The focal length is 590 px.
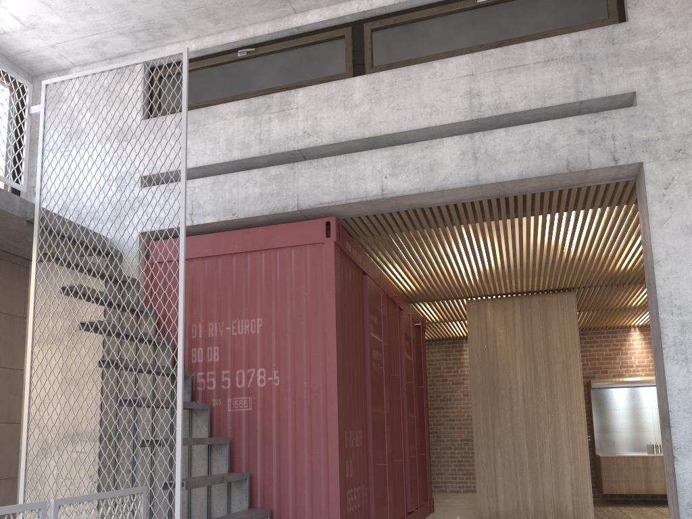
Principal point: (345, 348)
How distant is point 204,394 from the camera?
529cm

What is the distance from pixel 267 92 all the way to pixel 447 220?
2028 mm

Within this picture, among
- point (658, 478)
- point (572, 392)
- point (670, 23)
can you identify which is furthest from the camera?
point (658, 478)

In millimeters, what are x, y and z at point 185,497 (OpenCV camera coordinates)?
(-1375, 1276, 5078)

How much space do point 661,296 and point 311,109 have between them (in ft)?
10.6

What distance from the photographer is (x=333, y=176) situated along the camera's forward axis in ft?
16.6

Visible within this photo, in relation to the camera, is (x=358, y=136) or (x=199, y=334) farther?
(x=199, y=334)

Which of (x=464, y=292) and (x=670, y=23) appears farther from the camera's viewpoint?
(x=464, y=292)

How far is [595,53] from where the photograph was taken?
4.56m

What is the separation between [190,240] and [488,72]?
2.96m

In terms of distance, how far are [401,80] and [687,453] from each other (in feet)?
12.0

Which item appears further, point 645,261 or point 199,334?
point 199,334

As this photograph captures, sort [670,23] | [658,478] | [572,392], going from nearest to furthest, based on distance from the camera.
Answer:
1. [670,23]
2. [572,392]
3. [658,478]

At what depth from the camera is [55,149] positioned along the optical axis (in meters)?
6.01

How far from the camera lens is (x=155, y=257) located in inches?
220

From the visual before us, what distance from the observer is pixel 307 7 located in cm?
532

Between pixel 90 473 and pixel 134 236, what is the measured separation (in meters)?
2.22

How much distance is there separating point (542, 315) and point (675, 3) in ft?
14.2

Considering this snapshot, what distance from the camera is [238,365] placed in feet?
17.1

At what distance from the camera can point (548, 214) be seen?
6.03 metres

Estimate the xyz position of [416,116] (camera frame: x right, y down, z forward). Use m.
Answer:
(0.59, -1.93, 4.92)

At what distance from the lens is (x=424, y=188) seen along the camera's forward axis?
15.8ft

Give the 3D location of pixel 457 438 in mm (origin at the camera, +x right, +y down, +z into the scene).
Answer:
(2286, 1854, 12189)
